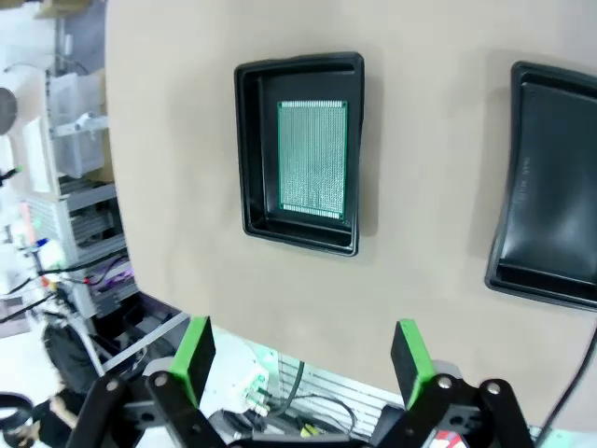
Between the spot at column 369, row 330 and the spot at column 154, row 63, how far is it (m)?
0.469
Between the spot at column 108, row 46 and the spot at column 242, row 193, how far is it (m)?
0.411
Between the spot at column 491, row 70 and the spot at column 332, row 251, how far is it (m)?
0.227
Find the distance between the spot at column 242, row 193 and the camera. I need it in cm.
36.2
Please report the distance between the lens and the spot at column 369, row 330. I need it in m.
0.372
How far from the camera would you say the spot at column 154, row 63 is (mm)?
414
